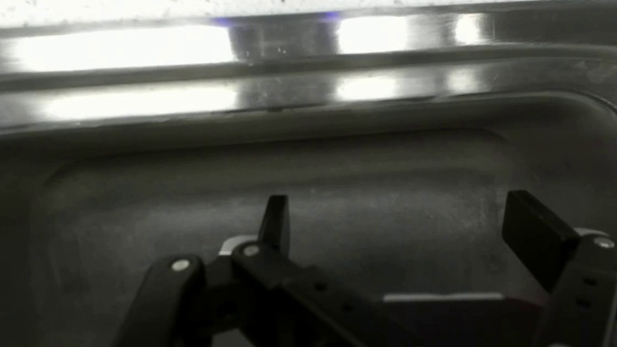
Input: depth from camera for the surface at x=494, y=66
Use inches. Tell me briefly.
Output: Roughly 7.0in from the viewpoint.
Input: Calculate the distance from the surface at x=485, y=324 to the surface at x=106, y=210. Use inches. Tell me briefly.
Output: approx 9.5in
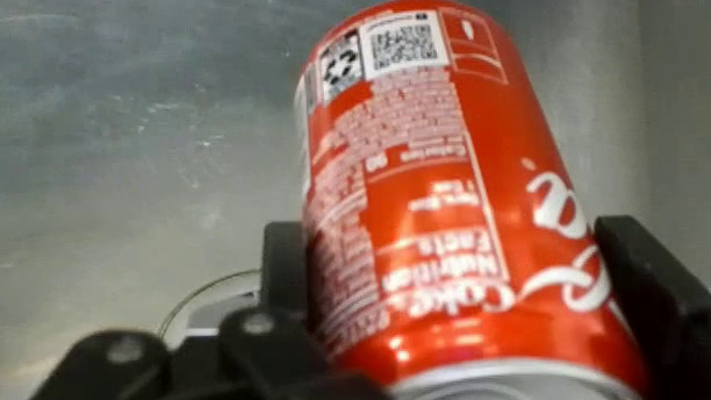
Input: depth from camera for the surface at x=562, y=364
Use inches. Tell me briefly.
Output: Roughly 4.9in from the viewpoint.
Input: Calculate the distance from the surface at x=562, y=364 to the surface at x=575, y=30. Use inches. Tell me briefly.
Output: approx 8.5in
